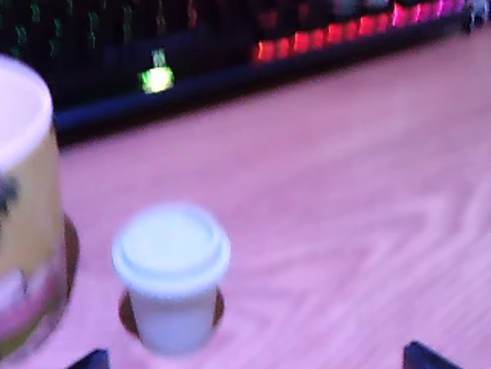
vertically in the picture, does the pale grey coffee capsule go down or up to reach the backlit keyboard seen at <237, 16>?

up

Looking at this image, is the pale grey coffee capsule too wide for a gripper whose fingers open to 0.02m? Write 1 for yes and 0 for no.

1

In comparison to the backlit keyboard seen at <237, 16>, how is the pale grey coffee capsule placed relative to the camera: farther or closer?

closer

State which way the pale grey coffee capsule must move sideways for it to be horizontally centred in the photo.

right

